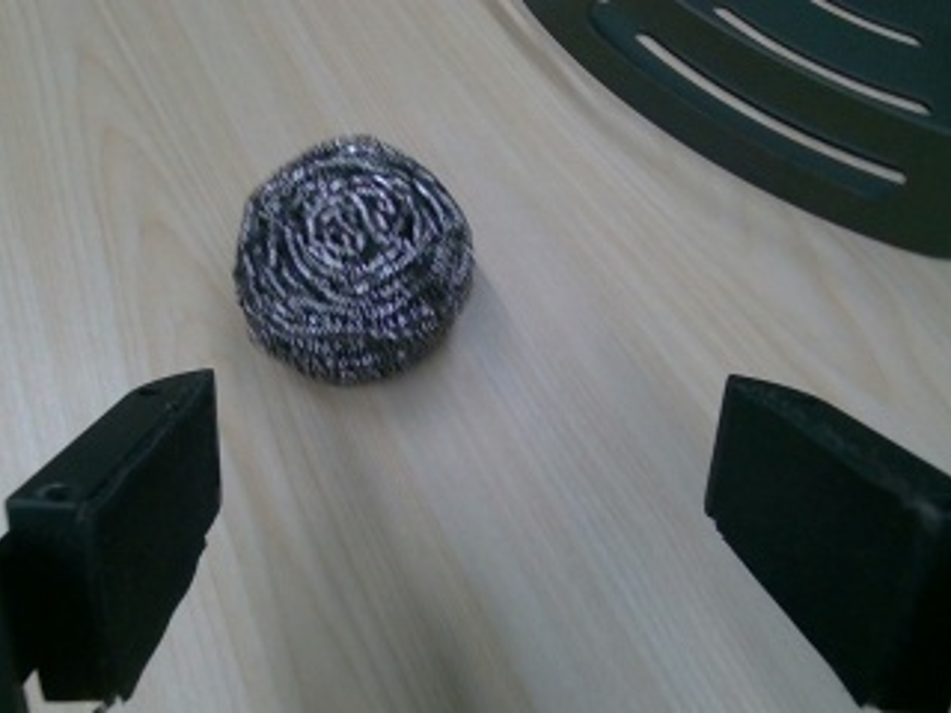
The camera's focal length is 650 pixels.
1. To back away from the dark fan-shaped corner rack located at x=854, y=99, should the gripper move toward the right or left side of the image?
left
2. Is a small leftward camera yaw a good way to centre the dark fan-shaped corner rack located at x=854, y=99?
no
